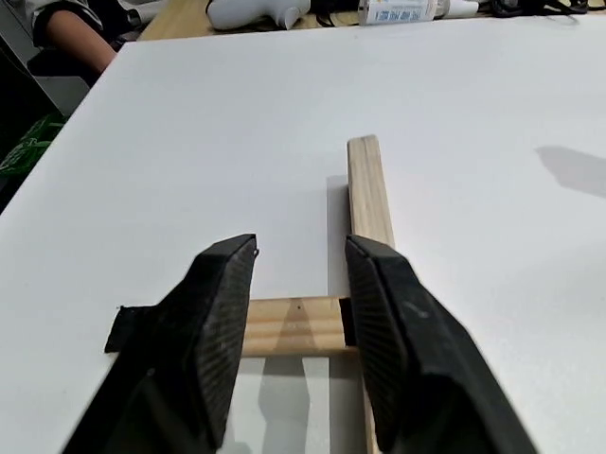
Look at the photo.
The distance between the camera and the spot at (357, 25) comes out to 36.1 centimeters.
From the viewpoint of this photo, the spot at (88, 267) is 18.7 centimeters away.
Taking depth into account, the spot at (245, 242) and the spot at (357, 25) are 39.1 centimeters apart.
